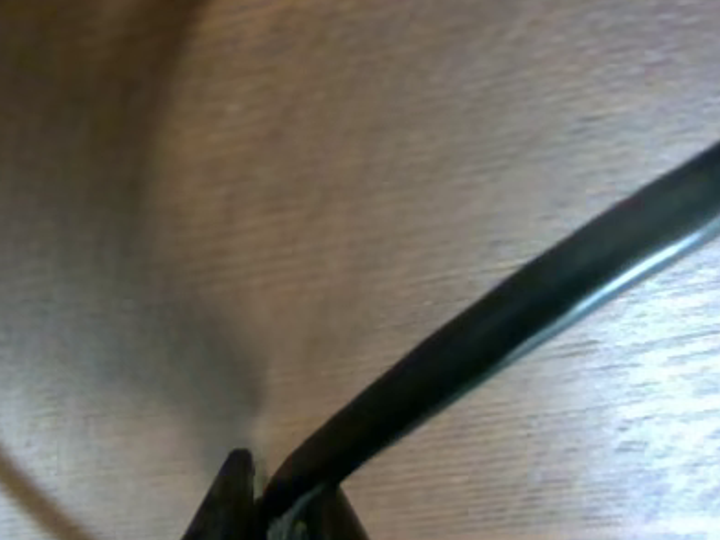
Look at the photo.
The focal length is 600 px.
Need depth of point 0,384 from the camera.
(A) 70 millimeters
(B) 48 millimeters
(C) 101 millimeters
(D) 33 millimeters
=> (C) 101 millimeters
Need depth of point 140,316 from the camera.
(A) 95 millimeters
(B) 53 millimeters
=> (A) 95 millimeters
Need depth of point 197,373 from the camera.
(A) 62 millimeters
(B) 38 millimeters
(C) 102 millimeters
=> (C) 102 millimeters
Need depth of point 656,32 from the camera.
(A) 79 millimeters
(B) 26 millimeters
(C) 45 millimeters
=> (A) 79 millimeters
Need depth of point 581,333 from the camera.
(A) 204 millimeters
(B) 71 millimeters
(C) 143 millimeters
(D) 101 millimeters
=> (D) 101 millimeters
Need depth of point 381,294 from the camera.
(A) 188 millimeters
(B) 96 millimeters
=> (B) 96 millimeters
